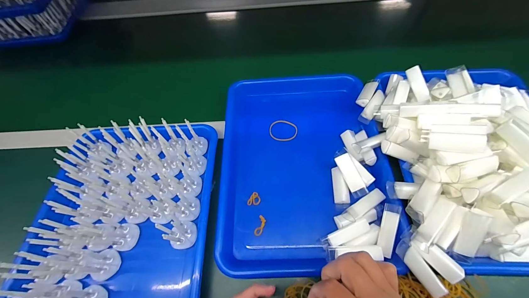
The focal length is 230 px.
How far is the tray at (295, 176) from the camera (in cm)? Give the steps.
Endpoints: (295, 77), (295, 277)
True size ~ 32.3 cm
Apparent size = 277 - 77 = 200 px
Depth = focal length * true size / apparent size = 230 * 32.3 / 200 = 37.1 cm
